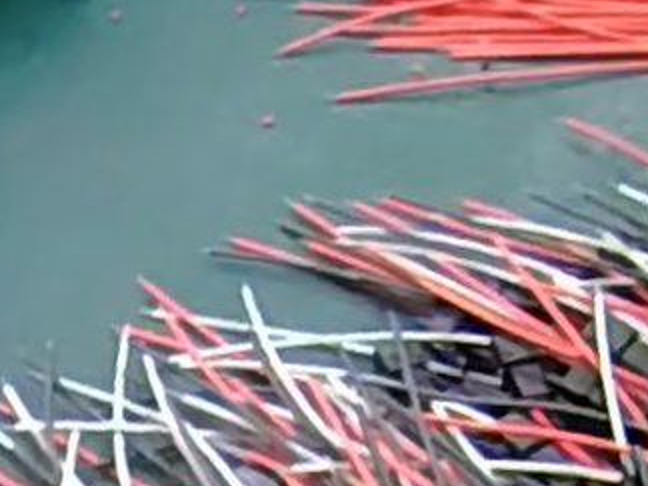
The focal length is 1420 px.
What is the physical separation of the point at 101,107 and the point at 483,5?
0.099 m

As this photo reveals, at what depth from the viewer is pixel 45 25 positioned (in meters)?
0.393

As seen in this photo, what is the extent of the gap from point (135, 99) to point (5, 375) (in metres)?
0.090

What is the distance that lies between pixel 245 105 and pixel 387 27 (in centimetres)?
4.4

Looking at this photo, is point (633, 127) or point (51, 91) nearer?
point (633, 127)

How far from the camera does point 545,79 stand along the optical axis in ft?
1.113

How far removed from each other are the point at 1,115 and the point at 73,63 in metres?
0.025

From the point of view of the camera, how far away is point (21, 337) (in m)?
0.301

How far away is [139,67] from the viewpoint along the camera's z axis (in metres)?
0.367

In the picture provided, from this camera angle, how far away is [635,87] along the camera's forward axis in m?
0.331

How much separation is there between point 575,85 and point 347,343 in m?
0.098

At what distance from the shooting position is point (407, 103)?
1.120ft

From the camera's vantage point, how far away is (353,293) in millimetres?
294

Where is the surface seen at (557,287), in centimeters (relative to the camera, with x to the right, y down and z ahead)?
(4.5, 0.9, 27.3)

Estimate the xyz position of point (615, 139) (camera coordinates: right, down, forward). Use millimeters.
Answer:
(65, -23, 314)

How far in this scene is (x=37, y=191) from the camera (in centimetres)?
34.2

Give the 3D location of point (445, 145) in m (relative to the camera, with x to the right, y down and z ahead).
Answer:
(0.028, -0.023, 0.327)

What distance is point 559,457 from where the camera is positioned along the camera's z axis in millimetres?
234
